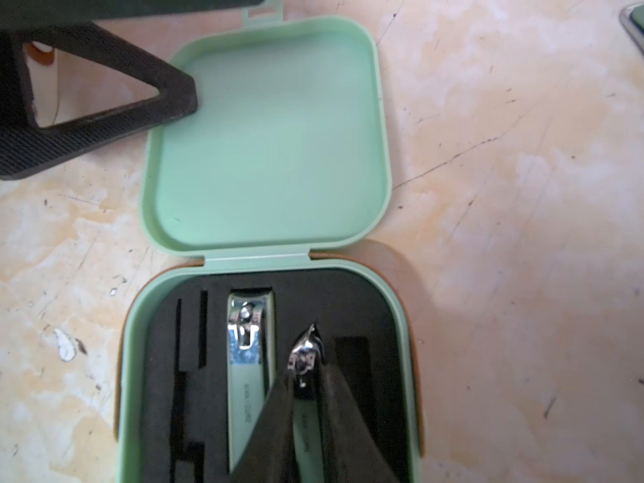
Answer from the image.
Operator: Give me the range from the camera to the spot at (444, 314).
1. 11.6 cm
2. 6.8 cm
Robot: 1. 11.6 cm
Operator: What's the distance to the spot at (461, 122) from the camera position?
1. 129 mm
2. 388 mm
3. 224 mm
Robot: 1. 129 mm
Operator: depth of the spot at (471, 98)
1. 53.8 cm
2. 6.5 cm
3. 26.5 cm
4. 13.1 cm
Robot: 4. 13.1 cm
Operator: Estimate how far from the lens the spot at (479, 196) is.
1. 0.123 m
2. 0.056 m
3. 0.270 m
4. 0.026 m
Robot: 1. 0.123 m
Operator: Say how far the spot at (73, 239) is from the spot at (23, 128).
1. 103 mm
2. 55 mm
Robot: 2. 55 mm
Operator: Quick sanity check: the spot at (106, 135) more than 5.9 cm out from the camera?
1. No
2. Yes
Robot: 2. Yes
